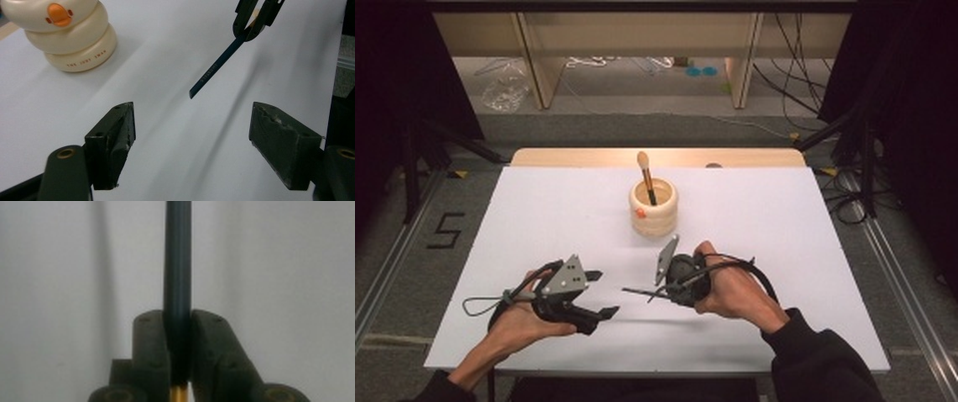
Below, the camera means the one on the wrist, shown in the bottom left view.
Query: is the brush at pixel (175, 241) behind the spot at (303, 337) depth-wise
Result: No
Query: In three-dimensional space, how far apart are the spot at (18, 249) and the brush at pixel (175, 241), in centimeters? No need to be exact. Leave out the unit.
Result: 10
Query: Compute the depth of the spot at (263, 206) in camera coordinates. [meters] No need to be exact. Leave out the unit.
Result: 0.18
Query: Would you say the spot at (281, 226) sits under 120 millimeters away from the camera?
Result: No
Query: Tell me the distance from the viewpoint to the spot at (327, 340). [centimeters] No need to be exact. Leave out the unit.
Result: 19
